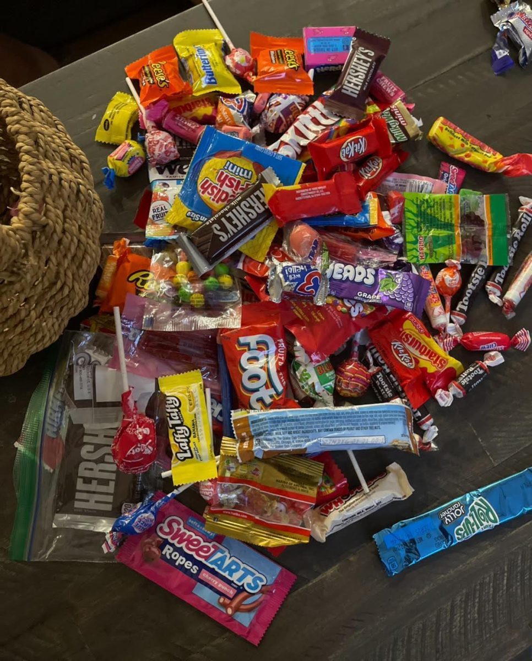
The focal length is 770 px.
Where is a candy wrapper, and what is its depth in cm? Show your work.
Location: (323, 430)
Endpoints: (235, 433), (411, 426)
Size in pixels = sqrt((411 - 235)^2 + (433 - 426)^2) = 176 px
Actual size: about 11.3 cm
Distance from the camera = focal length * actual size / size in pixels = 770 * 11.3 / 176 = 49.4 cm
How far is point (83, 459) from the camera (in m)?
0.515
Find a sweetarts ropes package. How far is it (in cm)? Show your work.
Location: (209, 571)
Endpoints: (132, 535), (277, 609)
Size in pixels = sqrt((277 - 132)^2 + (609 - 535)^2) = 163 px
Actual size: about 10.9 cm
Distance from the camera = focal length * actual size / size in pixels = 770 * 10.9 / 163 = 51.5 cm
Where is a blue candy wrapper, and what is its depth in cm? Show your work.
Location: (230, 171)
Endpoints: (184, 183), (303, 163)
Size in pixels = sqrt((303 - 184)^2 + (183 - 163)^2) = 121 px
Actual size: about 8.2 cm
Distance from the camera = focal length * actual size / size in pixels = 770 * 8.2 / 121 = 52.2 cm
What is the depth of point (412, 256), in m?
0.532
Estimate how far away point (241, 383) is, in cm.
50.6
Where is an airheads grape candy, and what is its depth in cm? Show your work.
Location: (379, 285)
Endpoints: (327, 275), (426, 296)
Size in pixels = sqrt((426 - 327)^2 + (296 - 275)^2) = 101 px
Actual size: about 6.8 cm
Distance from the camera = focal length * actual size / size in pixels = 770 * 6.8 / 101 = 51.8 cm
